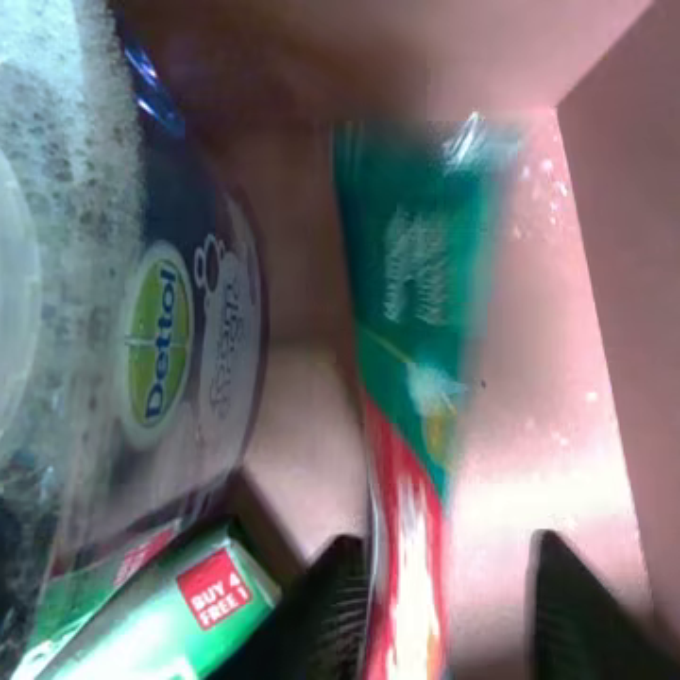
pointing at the green packet at (155,629): required horizontal and vertical move
Answer in meters.
left 0.054m, then down 0.032m
Along the approach direction, how far is the green packet at (155,629) past the fingertips, in meters?
approximately 0.012m
